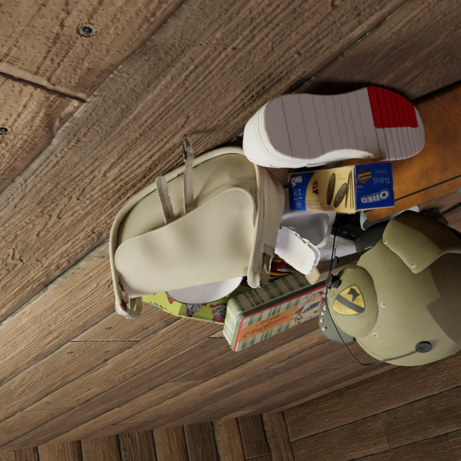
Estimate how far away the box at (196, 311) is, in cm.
103.8
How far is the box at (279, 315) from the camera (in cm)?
103.8
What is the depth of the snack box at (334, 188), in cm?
77.0
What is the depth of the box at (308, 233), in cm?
89.9
